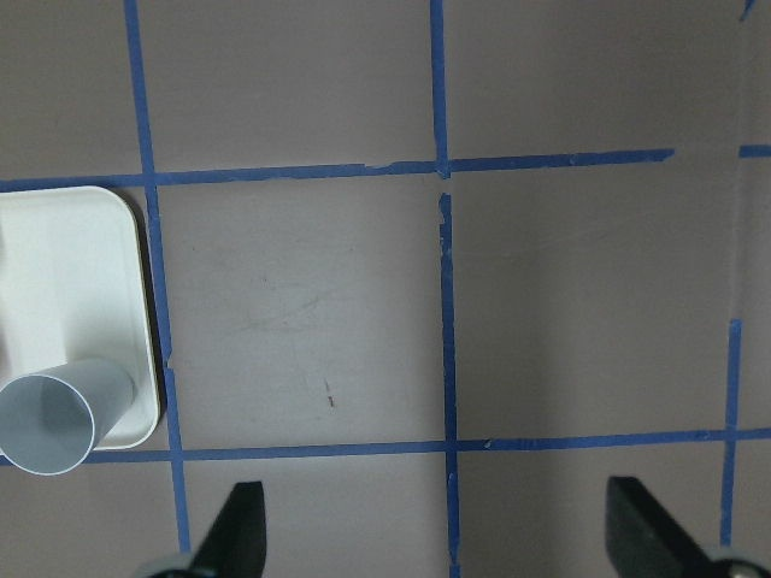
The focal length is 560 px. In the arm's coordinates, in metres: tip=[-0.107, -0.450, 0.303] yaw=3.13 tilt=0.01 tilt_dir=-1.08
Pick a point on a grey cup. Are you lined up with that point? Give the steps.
Grey cup: at (56, 417)
Spot straight below the gripper: (409, 322)
Error right in the image: about -0.290 m
Error up in the image: about -0.069 m
Image right, in the arm's axes = (cos(yaw), sin(yaw)) = (cos(3.13), sin(3.13)) = (-1.000, 0.012)
Image up, in the arm's axes = (-sin(yaw), cos(yaw)) = (-0.012, -1.000)
Move = error right * image right + error up * image up = -0.290 * (-1.000, 0.012) + (-0.069) * (-0.012, -1.000) = (0.291, 0.066) m
Goal = tip + move = (-0.107, -0.450) + (0.291, 0.066) = (0.184, -0.384) m
Distance to move = sqrt(0.291^2 + 0.066^2) = 0.298 m
Lined up (within 0.02 m)? 0.298 >= 0.02, so no
